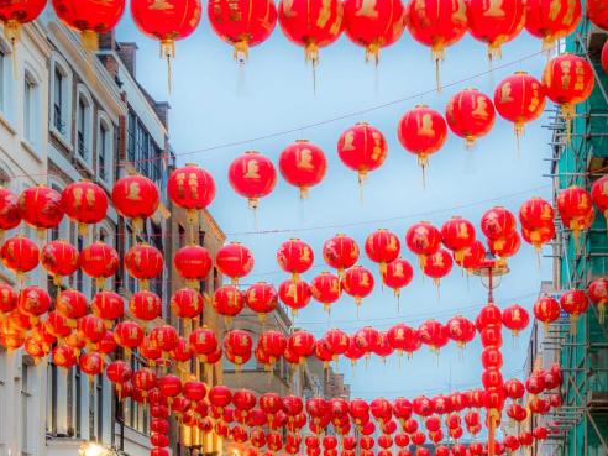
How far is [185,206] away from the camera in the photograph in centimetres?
1952

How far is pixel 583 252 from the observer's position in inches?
1429

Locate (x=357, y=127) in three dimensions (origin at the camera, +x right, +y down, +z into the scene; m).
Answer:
(0.58, -1.08, 17.63)

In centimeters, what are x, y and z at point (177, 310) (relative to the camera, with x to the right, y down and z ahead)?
(-208, 136, 2660)

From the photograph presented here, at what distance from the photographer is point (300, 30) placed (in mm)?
13787

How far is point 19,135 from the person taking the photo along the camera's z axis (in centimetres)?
3303

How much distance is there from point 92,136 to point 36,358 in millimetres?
10173

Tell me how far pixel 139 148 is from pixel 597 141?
16.7 metres

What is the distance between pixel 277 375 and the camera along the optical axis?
75206 mm

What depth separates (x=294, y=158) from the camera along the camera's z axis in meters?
18.0

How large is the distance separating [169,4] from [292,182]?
196 inches

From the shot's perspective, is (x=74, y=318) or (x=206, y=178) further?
(x=74, y=318)

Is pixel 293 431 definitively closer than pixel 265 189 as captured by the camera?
No

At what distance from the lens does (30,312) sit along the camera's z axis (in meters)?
26.0

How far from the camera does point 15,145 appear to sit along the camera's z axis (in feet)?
108

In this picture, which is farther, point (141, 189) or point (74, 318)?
point (74, 318)

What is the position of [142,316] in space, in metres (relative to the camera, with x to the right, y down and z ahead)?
(-2.57, 1.42, 25.85)

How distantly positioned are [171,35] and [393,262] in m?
10.7

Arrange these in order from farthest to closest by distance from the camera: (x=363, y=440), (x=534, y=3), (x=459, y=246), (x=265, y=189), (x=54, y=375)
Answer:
(x=363, y=440), (x=54, y=375), (x=459, y=246), (x=265, y=189), (x=534, y=3)

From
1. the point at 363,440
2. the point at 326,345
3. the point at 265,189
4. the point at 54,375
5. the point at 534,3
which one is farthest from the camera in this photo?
the point at 363,440

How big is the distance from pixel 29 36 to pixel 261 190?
16.6 meters

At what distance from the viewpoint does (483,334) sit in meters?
32.3

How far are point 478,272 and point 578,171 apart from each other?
12.3 feet
